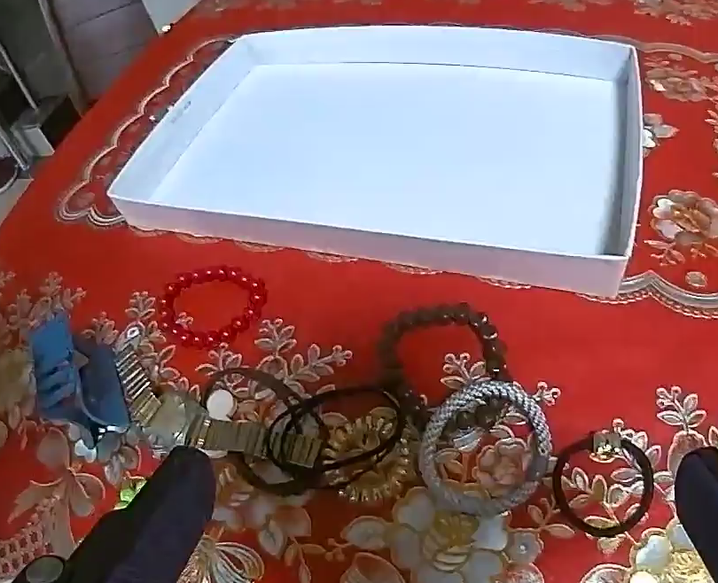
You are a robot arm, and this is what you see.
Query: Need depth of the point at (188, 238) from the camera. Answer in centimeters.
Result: 35.7 centimeters
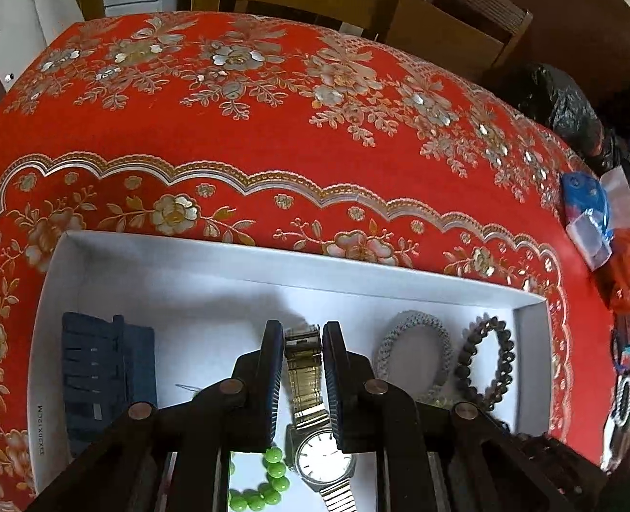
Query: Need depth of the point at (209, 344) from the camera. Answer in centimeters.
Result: 14.2 centimeters
